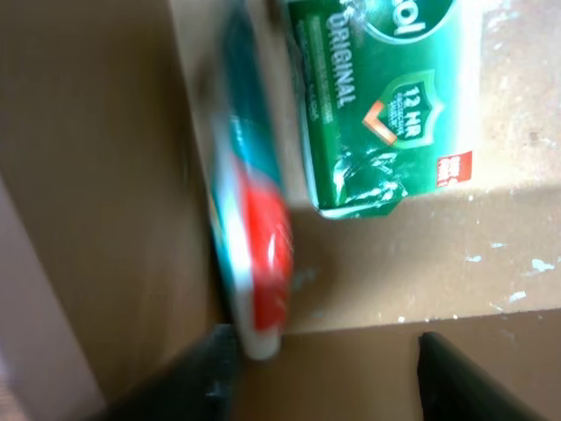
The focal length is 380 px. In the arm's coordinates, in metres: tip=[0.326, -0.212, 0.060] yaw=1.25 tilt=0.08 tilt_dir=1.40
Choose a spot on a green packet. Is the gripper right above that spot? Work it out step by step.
Green packet: at (375, 105)
Going straight down, the gripper lands at: (308, 223)
Gap right in the image ~ 0.018 m
Gap up in the image ~ 0.052 m
Image right, in the arm's axes = (cos(yaw), sin(yaw)) = (cos(1.25), sin(1.25)) = (0.315, 0.949)
Image up, in the arm's axes = (-sin(yaw), cos(yaw)) = (-0.949, 0.315)
Move = gap right * image right + gap up * image up = 0.018 * (0.315, 0.949) + 0.052 * (-0.949, 0.315) = (-0.044, 0.033) m
New position = tip + move = (0.326, -0.212) + (-0.044, 0.033) = (0.282, -0.179) m
Length of the move = sqrt((-0.044)**2 + 0.033**2) = 0.055 m
Lined up (within 0.02 m)? 0.055 >= 0.02, so no
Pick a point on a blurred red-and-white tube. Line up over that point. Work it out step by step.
Blurred red-and-white tube: at (255, 234)
Going straight down, the gripper lands at: (308, 223)
Gap right in the image ~ -0.019 m
Gap up in the image ~ 0.009 m (measured parallel to the ground, though from here the point appears below the landing spot)
Image right, in the arm's axes = (cos(yaw), sin(yaw)) = (cos(1.25), sin(1.25)) = (0.315, 0.949)
Image up, in the arm's axes = (-sin(yaw), cos(yaw)) = (-0.949, 0.315)
Move = gap right * image right + gap up * image up = -0.019 * (0.315, 0.949) + 0.009 * (-0.949, 0.315) = (-0.015, -0.015) m
New position = tip + move = (0.326, -0.212) + (-0.015, -0.015) = (0.311, -0.227) m
Length of the move = sqrt((-0.015)**2 + (-0.015)**2) = 0.021 m
Lined up before the move (within 0.02 m)? 0.021 >= 0.02, so no
